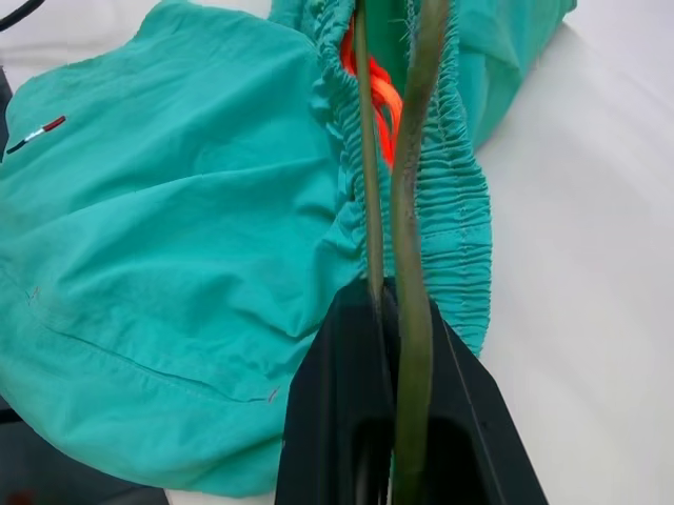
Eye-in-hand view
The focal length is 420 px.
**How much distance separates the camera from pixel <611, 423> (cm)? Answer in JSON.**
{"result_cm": 18.2}

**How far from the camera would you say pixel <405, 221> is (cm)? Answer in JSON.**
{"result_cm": 7.0}

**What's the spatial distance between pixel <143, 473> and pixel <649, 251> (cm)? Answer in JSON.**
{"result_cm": 26.0}

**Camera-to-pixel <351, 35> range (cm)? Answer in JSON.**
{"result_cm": 10.8}

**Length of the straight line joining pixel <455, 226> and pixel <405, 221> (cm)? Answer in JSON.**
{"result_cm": 4.7}

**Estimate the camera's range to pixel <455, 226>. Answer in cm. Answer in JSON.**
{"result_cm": 11.2}

